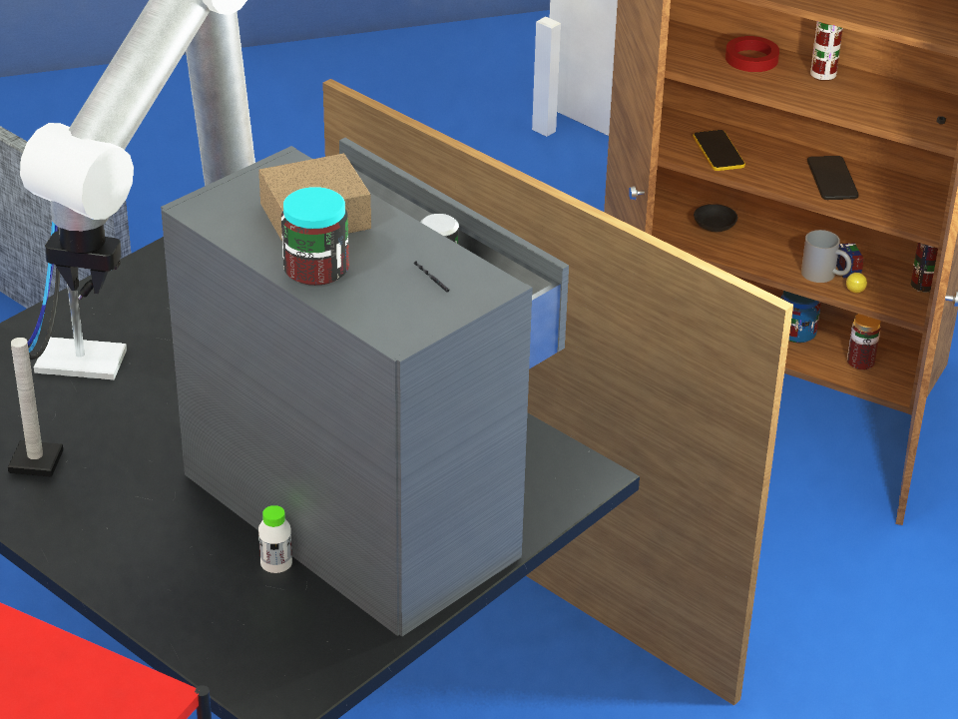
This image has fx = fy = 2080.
### how wide would u say the jar at pixel (314, 236) is
[1] 0.8 feet [2] 0.3 feet [3] 0.5 feet [4] 0.2 feet
[2]

### length the jar at pixel (314, 236) please
[1] 0.4 feet [2] 1.4 feet [3] 0.9 feet [4] 0.6 feet
[1]

### From the camera, how far is the bottle?
[1] 2.5 feet [2] 9.4 feet [3] 4.9 feet [4] 18.2 feet
[2]

### what is distance of the jar at pixel (314, 236) to the camera
[1] 23.4 feet [2] 8.5 feet [3] 14.1 feet
[2]

